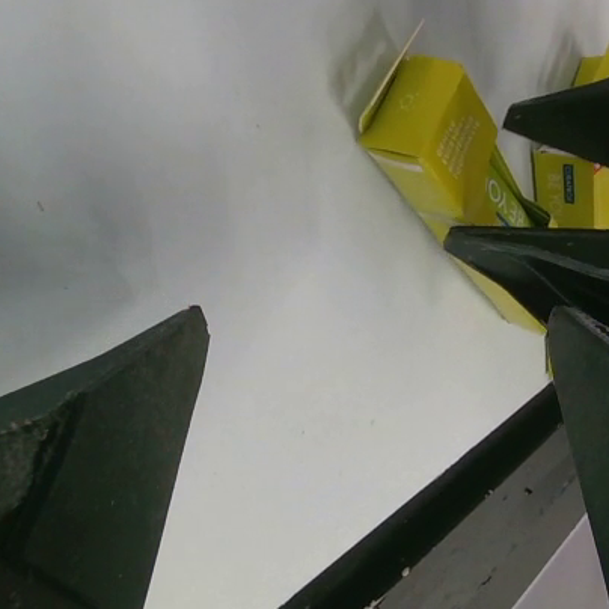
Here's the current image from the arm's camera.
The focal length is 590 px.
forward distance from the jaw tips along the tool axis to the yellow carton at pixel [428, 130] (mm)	72
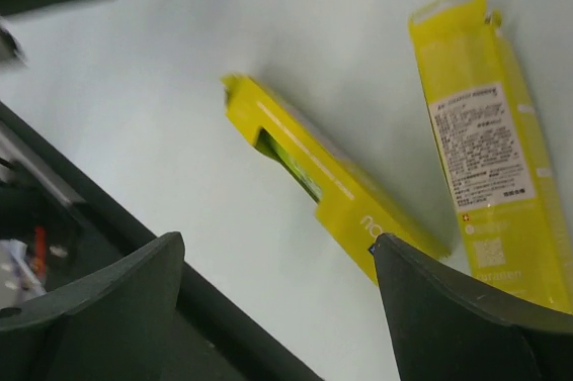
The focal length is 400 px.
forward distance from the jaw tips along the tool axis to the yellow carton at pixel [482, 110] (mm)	60
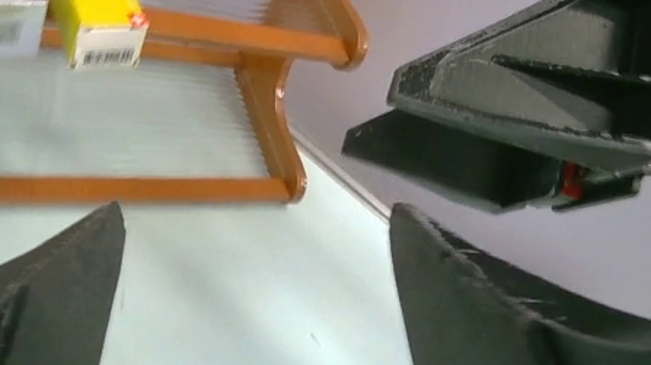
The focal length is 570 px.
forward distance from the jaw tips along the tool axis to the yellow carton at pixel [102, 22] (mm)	163
